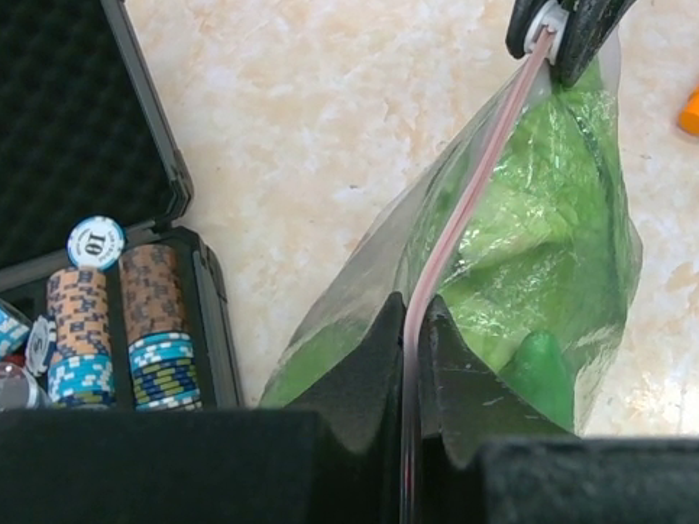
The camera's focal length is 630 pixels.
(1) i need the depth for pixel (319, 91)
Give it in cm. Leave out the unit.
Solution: 56.9
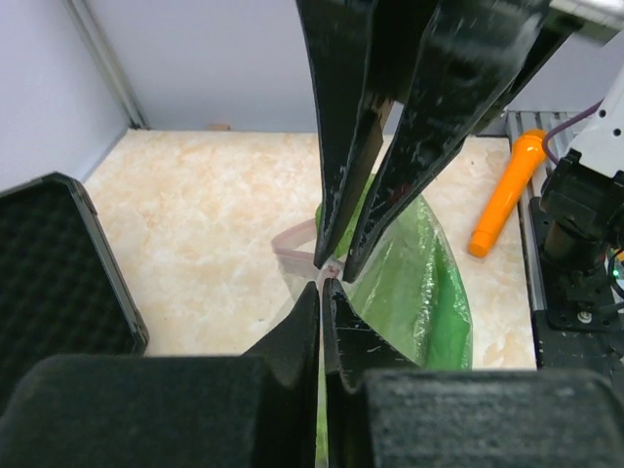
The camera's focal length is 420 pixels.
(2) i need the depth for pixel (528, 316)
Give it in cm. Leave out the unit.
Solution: 45.9
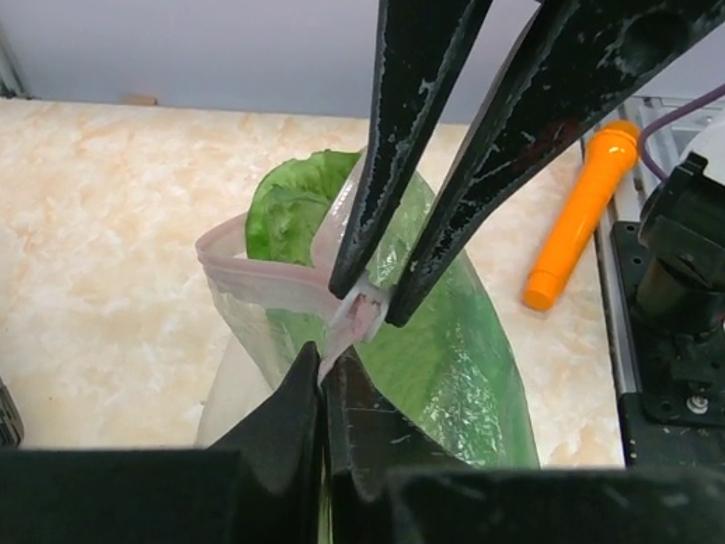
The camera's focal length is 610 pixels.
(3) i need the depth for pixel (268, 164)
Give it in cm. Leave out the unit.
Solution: 64.2
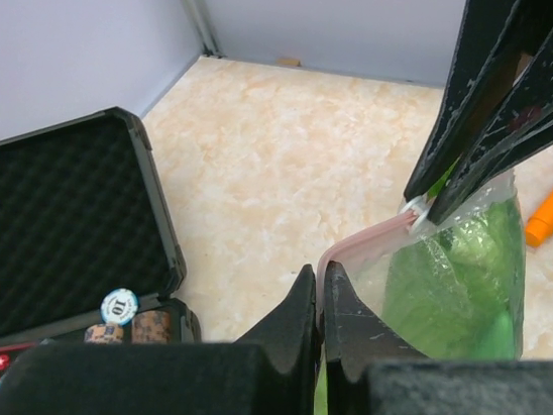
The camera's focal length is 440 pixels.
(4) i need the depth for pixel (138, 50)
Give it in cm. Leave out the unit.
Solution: 80.1
